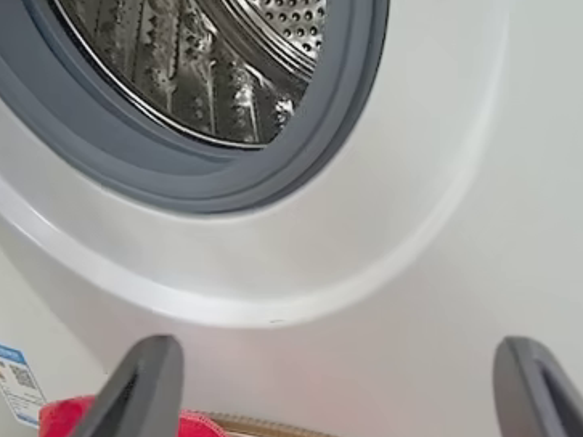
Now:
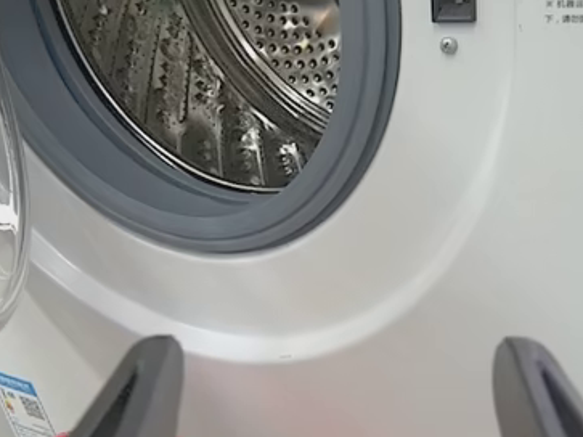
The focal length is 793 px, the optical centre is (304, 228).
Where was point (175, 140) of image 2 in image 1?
[165, 98]
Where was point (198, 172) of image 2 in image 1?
[186, 130]
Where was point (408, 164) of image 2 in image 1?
[401, 113]
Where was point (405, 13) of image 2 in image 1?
out of view
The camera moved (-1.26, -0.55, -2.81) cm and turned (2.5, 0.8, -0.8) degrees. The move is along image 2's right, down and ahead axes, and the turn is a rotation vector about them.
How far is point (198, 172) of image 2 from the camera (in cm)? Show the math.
In image 1: (186, 130)
Lens distortion: small
Corrected for the turn = (186, 130) rotated by (-2.5, -0.8, 0.8) degrees = (176, 163)
Shift in x = 176 − 198 = -22 px
Pixels from centre = 176 − 304 = -128 px
Depth = (focal length × move right − pixels from centre × move ahead) ÷ shift = (793 × (-1.26) − (-128) × (-2.81)) ÷ (-22) = (-999.18 − 359.68) ÷ (-22) = -1358.86 ÷ (-22) = 61.8 cm
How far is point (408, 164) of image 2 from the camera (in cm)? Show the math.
In image 1: (401, 113)
Lens distortion: small
Corrected for the turn = (401, 113) rotated by (-2.5, -0.8, 0.8) degrees = (391, 150)
Shift in x = 391 − 408 = -17 px
Pixels from centre = 391 − 304 = 87 px
Depth = (focal length × move right − pixels from centre × move ahead) ÷ shift = (793 × (-1.26) − 87 × (-2.81)) ÷ (-17) = (-999.18 − (-244.47)) ÷ (-17) = -754.71 ÷ (-17) = 44.4 cm
